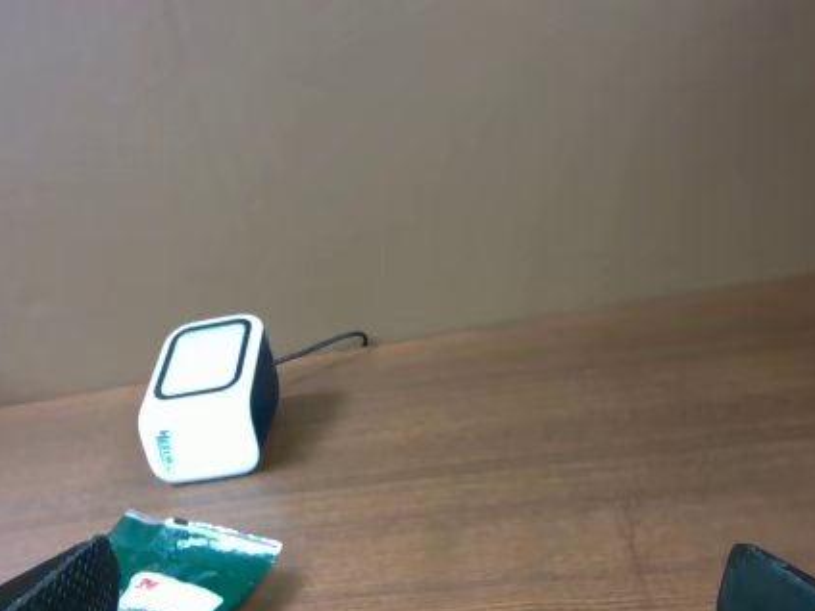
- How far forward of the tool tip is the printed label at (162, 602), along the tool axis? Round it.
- 17 centimeters more.
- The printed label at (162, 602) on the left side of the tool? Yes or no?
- Yes
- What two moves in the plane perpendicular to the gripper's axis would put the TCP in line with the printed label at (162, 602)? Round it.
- To center the printed label at (162, 602) on the tool axis, the gripper moves 14 centimeters left and 19 centimeters down.
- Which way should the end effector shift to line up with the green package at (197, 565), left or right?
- My answer: left.
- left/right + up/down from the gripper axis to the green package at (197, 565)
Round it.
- The gripper should go 13 centimeters left and 19 centimeters down.
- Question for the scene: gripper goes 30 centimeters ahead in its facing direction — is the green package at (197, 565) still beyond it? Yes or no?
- No
